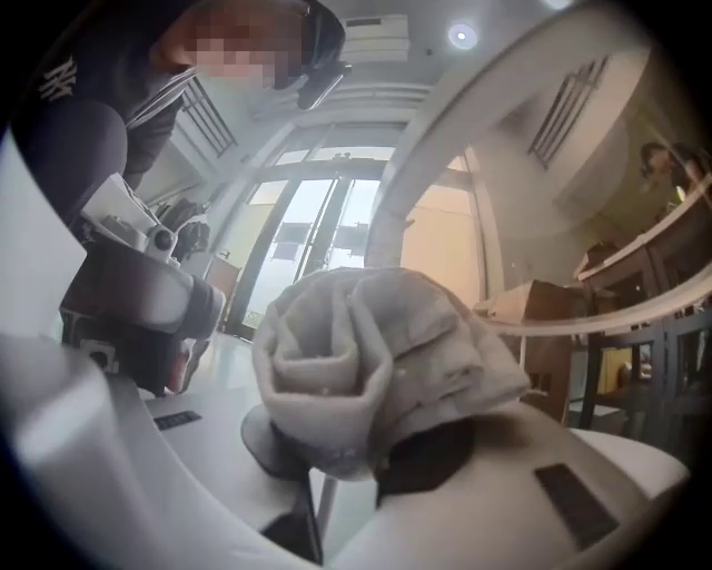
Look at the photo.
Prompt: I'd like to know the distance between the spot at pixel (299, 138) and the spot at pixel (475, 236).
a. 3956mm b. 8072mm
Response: a

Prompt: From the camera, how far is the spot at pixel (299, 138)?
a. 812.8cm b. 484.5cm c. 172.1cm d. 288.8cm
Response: d

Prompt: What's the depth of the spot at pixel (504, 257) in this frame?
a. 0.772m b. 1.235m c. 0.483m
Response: b

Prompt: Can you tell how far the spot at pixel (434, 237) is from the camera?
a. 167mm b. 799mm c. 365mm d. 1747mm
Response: d

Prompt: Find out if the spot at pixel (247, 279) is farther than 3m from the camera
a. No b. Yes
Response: a

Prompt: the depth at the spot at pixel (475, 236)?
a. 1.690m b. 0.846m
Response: a

